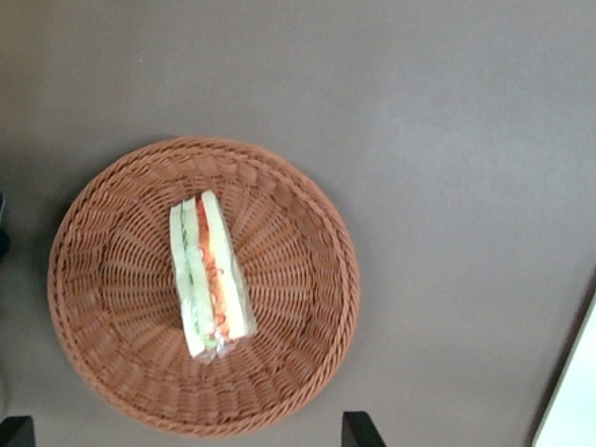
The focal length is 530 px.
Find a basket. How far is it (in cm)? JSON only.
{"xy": [113, 323], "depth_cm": 54.6}
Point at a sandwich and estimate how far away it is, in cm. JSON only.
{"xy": [213, 272], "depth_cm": 44.9}
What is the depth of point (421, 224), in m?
0.53
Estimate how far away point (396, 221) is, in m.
0.53
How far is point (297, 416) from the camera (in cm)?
57.8
